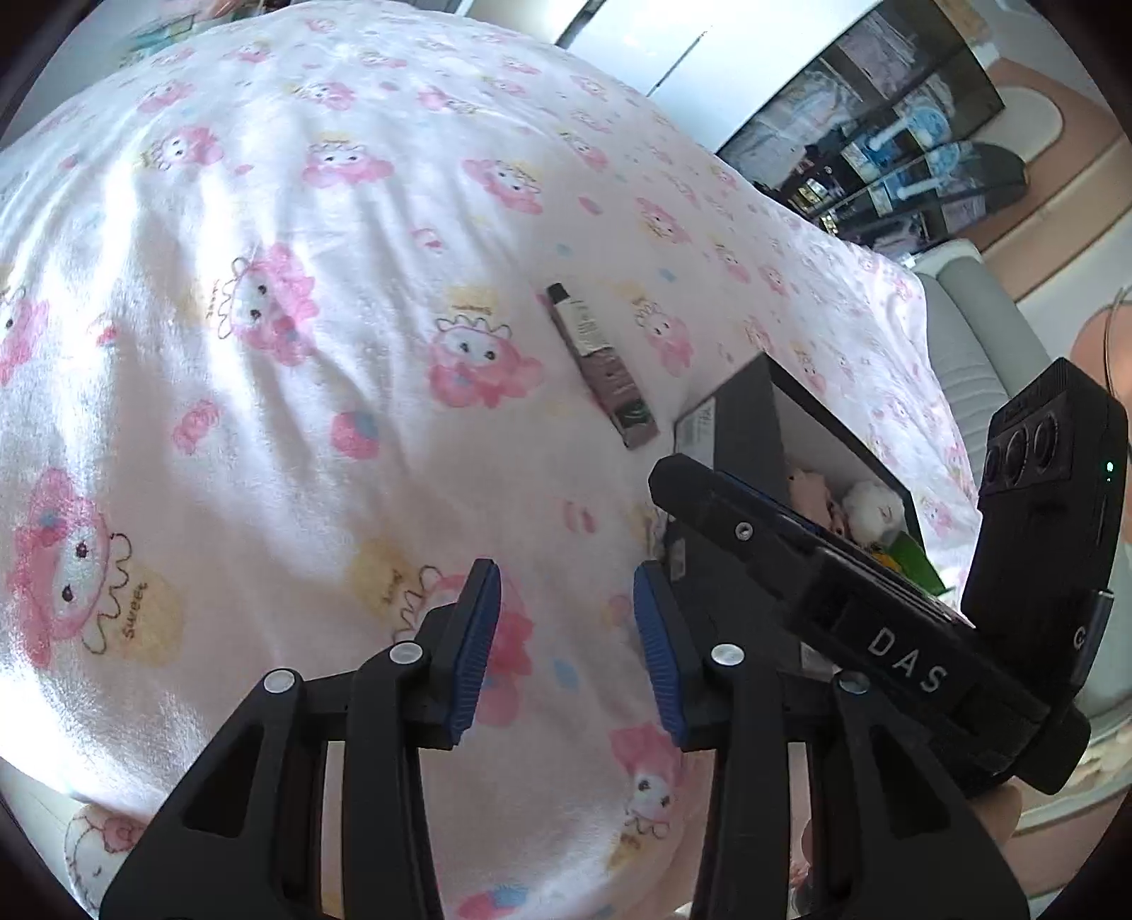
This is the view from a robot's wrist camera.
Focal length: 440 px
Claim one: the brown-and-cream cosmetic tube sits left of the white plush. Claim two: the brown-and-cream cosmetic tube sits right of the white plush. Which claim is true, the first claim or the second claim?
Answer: the first claim
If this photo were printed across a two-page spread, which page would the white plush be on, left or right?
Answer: right
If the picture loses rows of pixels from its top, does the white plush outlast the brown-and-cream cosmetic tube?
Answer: yes
